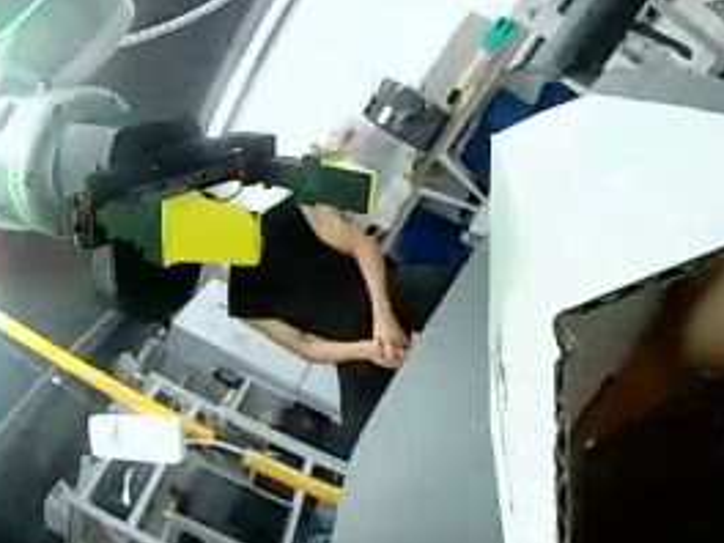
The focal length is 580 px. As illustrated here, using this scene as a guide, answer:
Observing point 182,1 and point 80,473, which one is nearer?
point 80,473

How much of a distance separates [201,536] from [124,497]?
0.524 metres

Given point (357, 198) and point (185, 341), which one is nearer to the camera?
point (357, 198)

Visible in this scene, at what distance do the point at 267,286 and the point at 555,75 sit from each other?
3.717ft

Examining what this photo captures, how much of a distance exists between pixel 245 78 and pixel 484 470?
191.91 inches

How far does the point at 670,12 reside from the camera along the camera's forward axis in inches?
79.39

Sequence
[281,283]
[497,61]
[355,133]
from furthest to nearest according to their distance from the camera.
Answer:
[355,133] > [497,61] > [281,283]

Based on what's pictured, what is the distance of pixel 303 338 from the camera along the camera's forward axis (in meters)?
1.932

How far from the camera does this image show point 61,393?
4.164 m

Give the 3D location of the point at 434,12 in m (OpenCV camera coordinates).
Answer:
(0.448, -2.104, 4.362)

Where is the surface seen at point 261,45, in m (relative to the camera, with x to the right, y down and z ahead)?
(-0.932, -1.883, 4.587)

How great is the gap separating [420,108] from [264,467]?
3660 millimetres

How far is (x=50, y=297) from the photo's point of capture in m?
4.173

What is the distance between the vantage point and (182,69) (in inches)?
180.66

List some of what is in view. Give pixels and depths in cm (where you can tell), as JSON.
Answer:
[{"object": "phone stand", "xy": [714, 486], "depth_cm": 13.3}, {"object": "lid", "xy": [659, 212]}]

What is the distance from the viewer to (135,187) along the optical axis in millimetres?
268

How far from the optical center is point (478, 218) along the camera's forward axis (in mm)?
4208

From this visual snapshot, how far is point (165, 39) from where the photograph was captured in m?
4.446
